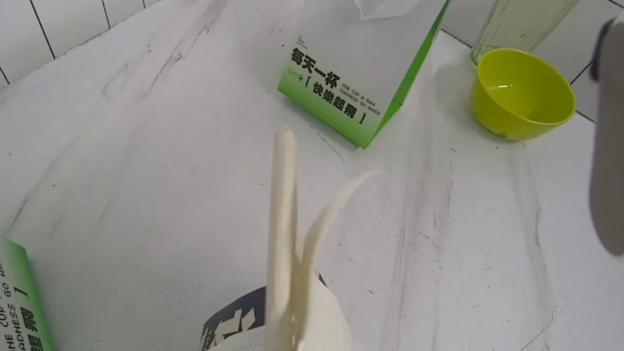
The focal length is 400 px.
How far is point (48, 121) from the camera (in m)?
0.400
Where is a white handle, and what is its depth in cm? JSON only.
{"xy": [398, 2], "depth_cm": 34.0}
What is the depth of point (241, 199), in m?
0.385
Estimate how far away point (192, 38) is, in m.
0.487
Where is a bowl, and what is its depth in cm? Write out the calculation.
Position in the image: (520, 93)
Edge pixels: (473, 84), (575, 110)
Size in pixels = √((575 − 473)² + (110 − 84)²) = 105 px
True size ≈ 11.7 cm
Distance from the camera = focal length × true size ÷ size in pixels = 400 × 11.7 ÷ 105 = 44.6 cm
